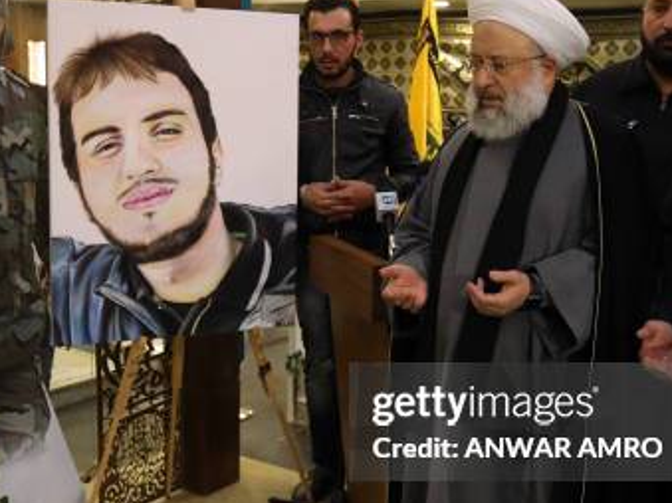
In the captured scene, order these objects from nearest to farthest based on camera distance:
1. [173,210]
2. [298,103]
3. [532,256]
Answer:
1. [532,256]
2. [173,210]
3. [298,103]

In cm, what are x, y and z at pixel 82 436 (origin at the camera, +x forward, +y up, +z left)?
(350, -71, 97)

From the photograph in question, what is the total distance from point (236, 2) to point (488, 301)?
177cm

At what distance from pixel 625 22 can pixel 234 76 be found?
505 cm

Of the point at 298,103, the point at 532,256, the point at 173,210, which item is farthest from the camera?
the point at 298,103

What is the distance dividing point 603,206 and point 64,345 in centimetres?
147

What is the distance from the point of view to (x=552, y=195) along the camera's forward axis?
2222 millimetres

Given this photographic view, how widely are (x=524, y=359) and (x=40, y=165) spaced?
1461 millimetres

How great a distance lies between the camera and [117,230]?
257 centimetres

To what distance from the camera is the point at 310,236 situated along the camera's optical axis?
320 centimetres

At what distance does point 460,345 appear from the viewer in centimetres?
225

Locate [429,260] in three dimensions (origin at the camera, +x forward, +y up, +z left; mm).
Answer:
(2402, -23, -231)

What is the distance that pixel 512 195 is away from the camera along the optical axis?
2225 mm

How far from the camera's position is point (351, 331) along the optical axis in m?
3.04

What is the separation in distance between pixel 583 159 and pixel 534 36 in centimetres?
30

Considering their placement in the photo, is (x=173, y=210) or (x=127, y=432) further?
(x=127, y=432)

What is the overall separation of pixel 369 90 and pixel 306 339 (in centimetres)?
91

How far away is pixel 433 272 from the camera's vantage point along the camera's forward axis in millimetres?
2345

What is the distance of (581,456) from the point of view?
220 centimetres

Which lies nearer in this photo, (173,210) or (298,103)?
(173,210)

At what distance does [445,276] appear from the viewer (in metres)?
2.31

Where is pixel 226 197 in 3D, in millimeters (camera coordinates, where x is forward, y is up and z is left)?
(2746, 159, 319)

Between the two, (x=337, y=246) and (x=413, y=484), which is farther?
(x=337, y=246)
